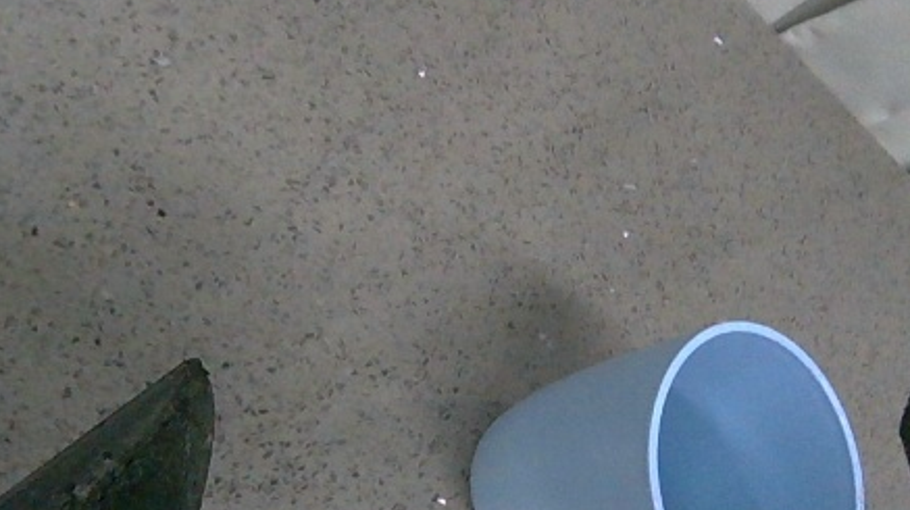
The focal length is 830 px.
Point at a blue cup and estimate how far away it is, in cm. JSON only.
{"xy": [731, 431], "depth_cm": 25.7}
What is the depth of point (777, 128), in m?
0.436
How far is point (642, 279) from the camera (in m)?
0.352
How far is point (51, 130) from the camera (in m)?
0.240
